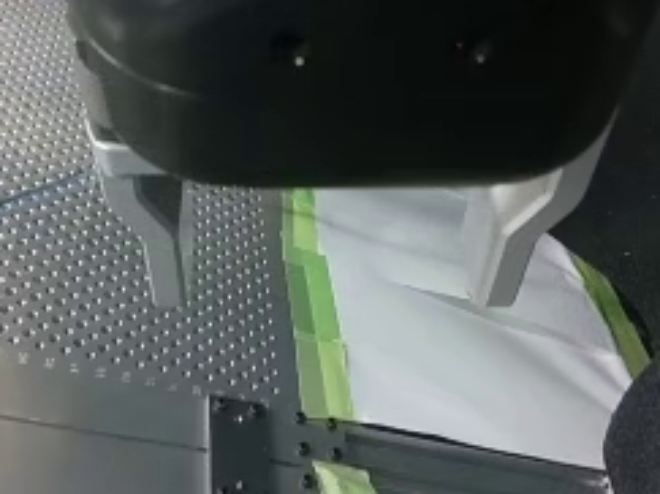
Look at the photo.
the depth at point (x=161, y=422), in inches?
23.9 in
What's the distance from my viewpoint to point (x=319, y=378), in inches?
28.8 in
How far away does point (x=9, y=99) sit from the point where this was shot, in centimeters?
84.1 cm
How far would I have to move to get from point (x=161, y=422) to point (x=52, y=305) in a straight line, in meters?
0.147 m
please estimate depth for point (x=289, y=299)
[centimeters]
80.3 cm
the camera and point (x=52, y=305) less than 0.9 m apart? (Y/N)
Y
